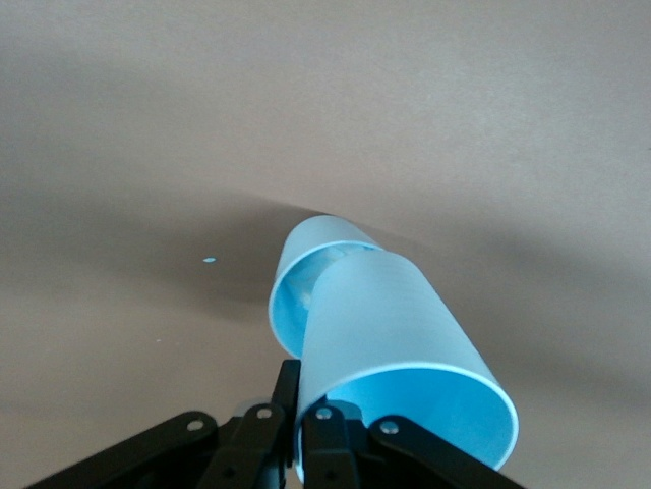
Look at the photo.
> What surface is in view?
A plain greyish-beige surface
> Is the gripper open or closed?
It is closed on the wall of a cup.
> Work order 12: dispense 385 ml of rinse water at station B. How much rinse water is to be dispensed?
385 ml
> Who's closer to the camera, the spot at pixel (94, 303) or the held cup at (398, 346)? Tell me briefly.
The held cup at (398, 346).
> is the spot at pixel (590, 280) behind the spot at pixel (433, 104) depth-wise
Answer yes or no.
Yes.
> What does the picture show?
A black gripper holds a light blue cup by its rim, with another light blue cup just behind it, against a plain greyish-beige surface.
